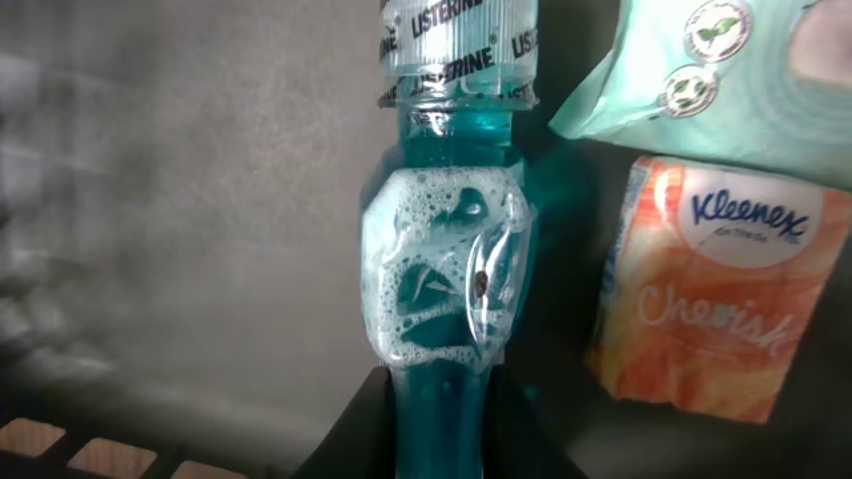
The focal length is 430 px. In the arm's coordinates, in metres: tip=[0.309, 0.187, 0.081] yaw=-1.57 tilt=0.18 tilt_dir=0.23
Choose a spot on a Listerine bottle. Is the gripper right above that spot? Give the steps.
Listerine bottle: pixel (446, 200)
Where the gripper would land: (424, 392)
Error right in the picture ≈ 0.004 m
Error up in the picture ≈ 0.045 m
Picture right, in the arm's axes = (cos(yaw), sin(yaw)) = (cos(-1.57), sin(-1.57)) = (0.001, -1.000)
Picture up, in the arm's axes = (-sin(yaw), cos(yaw)) = (1.000, 0.001)
Move = error right × picture right + error up × picture up = 0.004 × (0.001, -1.000) + 0.045 × (1.000, 0.001) = (0.045, -0.004) m
New position = tip + move = (0.309, 0.187) + (0.045, -0.004) = (0.354, 0.183) m
Distance to move = √(0.045² + (-0.004)²) = 0.045 m
Lined up (within 0.02 m)? 0.045 ≥ 0.02, so no
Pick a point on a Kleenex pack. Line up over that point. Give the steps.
Kleenex pack: pixel (719, 306)
Where the gripper would land: (424, 392)
Error right in the picture ≈ 0.082 m
Error up in the picture ≈ 0.008 m
Picture right, in the arm's axes = (cos(yaw), sin(yaw)) = (cos(-1.57), sin(-1.57)) = (0.001, -1.000)
Picture up, in the arm's axes = (-sin(yaw), cos(yaw)) = (1.000, 0.001)
Move = error right × picture right + error up × picture up = 0.082 × (0.001, -1.000) + 0.008 × (1.000, 0.001) = (0.008, -0.082) m
New position = tip + move = (0.309, 0.187) + (0.008, -0.082) = (0.317, 0.105) m
Distance to move = √(0.008² + (-0.082)²) = 0.082 m
Lined up before the move (within 0.02 m)? 0.082 ≥ 0.02, so no
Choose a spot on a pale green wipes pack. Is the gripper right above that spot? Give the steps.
Pale green wipes pack: pixel (706, 67)
Where the gripper would land: (424, 392)
Error right in the picture ≈ 0.071 m
Error up in the picture ≈ 0.072 m
Picture right, in the arm's axes = (cos(yaw), sin(yaw)) = (cos(-1.57), sin(-1.57)) = (0.001, -1.000)
Picture up, in the arm's axes = (-sin(yaw), cos(yaw)) = (1.000, 0.001)
Move = error right × picture right + error up × picture up = 0.071 × (0.001, -1.000) + 0.072 × (1.000, 0.001) = (0.072, -0.071) m
New position = tip + move = (0.309, 0.187) + (0.072, -0.071) = (0.381, 0.116) m
Distance to move = √(0.072² + (-0.071)²) = 0.101 m
Lined up (within 0.02 m)? 0.101 ≥ 0.02, so no
